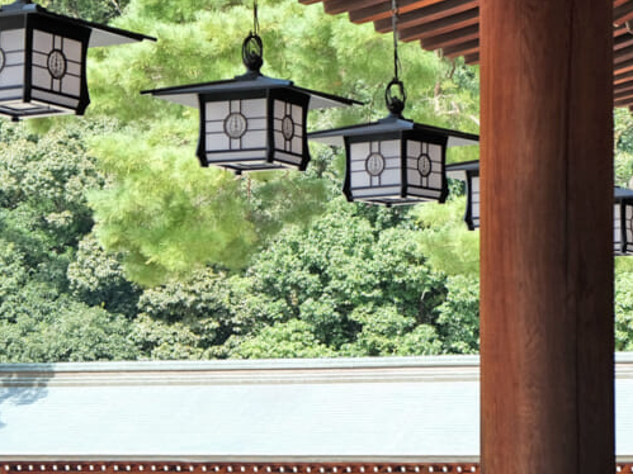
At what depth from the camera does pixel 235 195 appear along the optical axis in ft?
56.1

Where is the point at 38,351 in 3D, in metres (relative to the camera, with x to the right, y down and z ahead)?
(-4.67, 1.93, 22.94)

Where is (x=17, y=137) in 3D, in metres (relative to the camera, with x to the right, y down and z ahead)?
(-5.20, -1.73, 23.55)

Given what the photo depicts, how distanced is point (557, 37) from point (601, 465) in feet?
2.95

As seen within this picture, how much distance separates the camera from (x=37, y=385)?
15.2 meters

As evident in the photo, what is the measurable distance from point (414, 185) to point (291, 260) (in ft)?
56.3

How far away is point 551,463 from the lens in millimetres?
2773

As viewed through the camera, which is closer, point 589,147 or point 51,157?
point 589,147

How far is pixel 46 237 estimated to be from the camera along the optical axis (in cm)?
2410

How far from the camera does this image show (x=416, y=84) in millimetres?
15912

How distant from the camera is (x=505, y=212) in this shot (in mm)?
2838

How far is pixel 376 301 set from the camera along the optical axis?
21371 millimetres

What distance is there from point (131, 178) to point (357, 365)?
180 inches

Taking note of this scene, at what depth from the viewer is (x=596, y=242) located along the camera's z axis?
9.46 feet

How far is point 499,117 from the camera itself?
287 cm

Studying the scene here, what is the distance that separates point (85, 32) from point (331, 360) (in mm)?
11239

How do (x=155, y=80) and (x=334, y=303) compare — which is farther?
(x=334, y=303)

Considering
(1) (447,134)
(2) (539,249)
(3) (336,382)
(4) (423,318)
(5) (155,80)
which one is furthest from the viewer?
(4) (423,318)

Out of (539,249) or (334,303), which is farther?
(334,303)

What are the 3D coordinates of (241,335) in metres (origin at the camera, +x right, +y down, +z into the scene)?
(-1.22, 1.59, 22.14)

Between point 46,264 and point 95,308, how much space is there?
1.57 m

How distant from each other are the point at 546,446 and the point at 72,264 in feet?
68.7

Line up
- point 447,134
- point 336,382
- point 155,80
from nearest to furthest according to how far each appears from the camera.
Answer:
point 447,134 → point 336,382 → point 155,80
